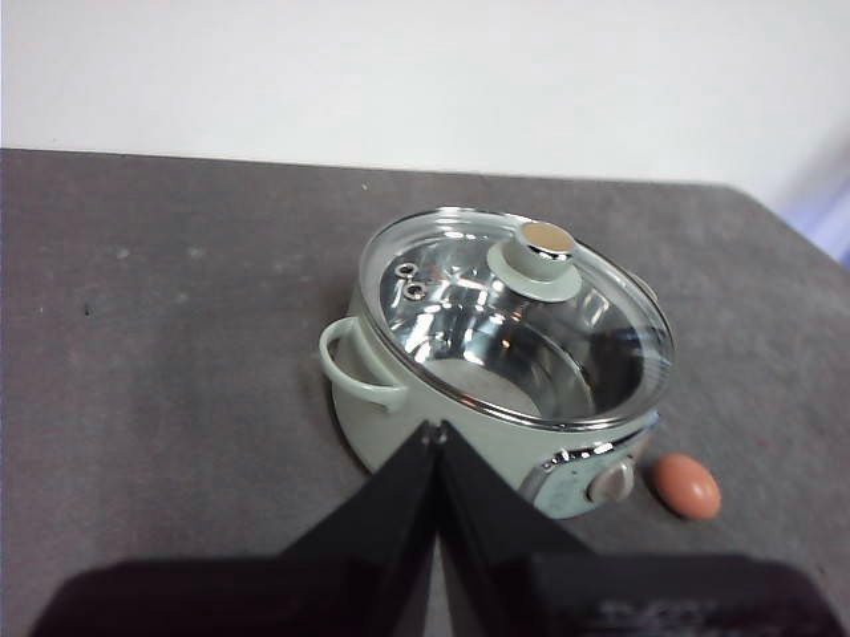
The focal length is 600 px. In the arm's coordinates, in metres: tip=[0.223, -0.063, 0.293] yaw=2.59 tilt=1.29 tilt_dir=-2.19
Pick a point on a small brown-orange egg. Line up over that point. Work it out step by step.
Small brown-orange egg: pixel (688, 490)
Going straight down, the gripper lands: below the picture
Error right in the picture ≈ 0.266 m
Error up in the picture ≈ 0.214 m
Picture right, in the arm's axes = (cos(yaw), sin(yaw)) = (cos(2.59), sin(2.59)) = (-0.852, 0.524)
Picture up, in the arm's axes = (-sin(yaw), cos(yaw)) = (-0.524, -0.852)
Move = error right × picture right + error up × picture up = 0.266 × (-0.852, 0.524) + 0.214 × (-0.524, -0.852) = (-0.339, -0.043) m
Goal = tip + move = (0.223, -0.063) + (-0.339, -0.043) = (-0.116, -0.106) m
Distance to move = √((-0.339)² + (-0.043)²) = 0.342 m
Lined up to begin with (within 0.02 m)? 0.342 ≥ 0.02, so no
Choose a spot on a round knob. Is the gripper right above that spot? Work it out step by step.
Round knob: pixel (612, 485)
Going straight down, the gripper lands: below the picture
Error right in the picture ≈ 0.164 m
Error up in the picture ≈ 0.159 m
Picture right, in the arm's axes = (cos(yaw), sin(yaw)) = (cos(2.59), sin(2.59)) = (-0.852, 0.524)
Picture up, in the arm's axes = (-sin(yaw), cos(yaw)) = (-0.524, -0.852)
Move = error right × picture right + error up × picture up = 0.164 × (-0.852, 0.524) + 0.159 × (-0.524, -0.852) = (-0.223, -0.050) m
Goal = tip + move = (0.223, -0.063) + (-0.223, -0.050) = (0.000, -0.113) m
Distance to move = √((-0.223)² + (-0.050)²) = 0.229 m
Lined up (within 0.02 m)? 0.229 ≥ 0.02, so no
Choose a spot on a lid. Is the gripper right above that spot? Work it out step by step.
Lid: pixel (511, 317)
Going straight down, the gripper lands: below the picture
Error right in the picture ≈ 0.119 m
Error up in the picture ≈ 0.343 m
Picture right, in the arm's axes = (cos(yaw), sin(yaw)) = (cos(2.59), sin(2.59)) = (-0.852, 0.524)
Picture up, in the arm's axes = (-sin(yaw), cos(yaw)) = (-0.524, -0.852)
Move = error right × picture right + error up × picture up = 0.119 × (-0.852, 0.524) + 0.343 × (-0.524, -0.852) = (-0.281, -0.230) m
Goal = tip + move = (0.223, -0.063) + (-0.281, -0.230) = (-0.058, -0.293) m
Distance to move = √((-0.281)² + (-0.230)²) = 0.363 m
Lined up (within 0.02 m)? 0.363 ≥ 0.02, so no
